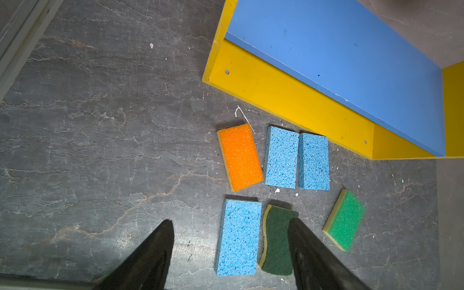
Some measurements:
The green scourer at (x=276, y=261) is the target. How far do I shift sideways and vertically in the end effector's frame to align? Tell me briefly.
Shift 3.4 inches to the right and 9.7 inches down.

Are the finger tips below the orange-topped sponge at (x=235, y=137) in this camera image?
Yes.

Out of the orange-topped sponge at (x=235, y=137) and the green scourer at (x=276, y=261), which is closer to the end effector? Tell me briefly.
The orange-topped sponge is nearer.

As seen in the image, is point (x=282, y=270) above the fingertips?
No.

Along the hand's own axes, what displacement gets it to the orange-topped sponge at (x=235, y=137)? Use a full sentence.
It's 0.5 inches to the right, 2.2 inches down and 8.9 inches forward.

